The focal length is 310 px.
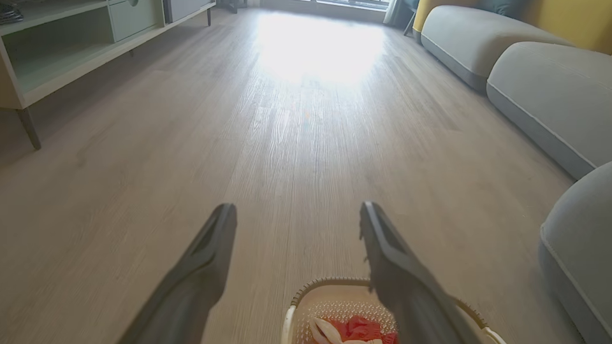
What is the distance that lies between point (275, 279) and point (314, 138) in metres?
0.63

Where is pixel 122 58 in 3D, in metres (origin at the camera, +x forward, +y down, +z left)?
(1.648, -0.607, 0.984)

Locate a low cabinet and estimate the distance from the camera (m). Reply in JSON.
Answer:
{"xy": [29, 37], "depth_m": 1.192}

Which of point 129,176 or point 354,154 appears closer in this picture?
point 129,176

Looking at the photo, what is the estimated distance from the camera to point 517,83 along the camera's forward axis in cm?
140.2

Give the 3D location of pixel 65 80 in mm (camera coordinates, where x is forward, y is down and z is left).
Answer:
(969, -291, 764)

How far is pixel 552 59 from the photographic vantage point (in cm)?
125.3

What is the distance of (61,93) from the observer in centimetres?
125.0

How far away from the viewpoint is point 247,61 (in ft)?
6.04

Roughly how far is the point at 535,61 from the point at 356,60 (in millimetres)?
1076

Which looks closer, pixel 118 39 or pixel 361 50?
pixel 118 39

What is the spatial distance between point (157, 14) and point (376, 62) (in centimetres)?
135.2

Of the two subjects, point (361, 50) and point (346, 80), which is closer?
point (346, 80)

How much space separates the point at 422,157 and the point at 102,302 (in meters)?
1.03

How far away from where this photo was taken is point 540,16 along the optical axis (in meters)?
2.00

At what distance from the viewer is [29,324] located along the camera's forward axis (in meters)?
0.53

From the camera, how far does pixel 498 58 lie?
1650mm

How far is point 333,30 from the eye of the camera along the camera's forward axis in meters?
2.83
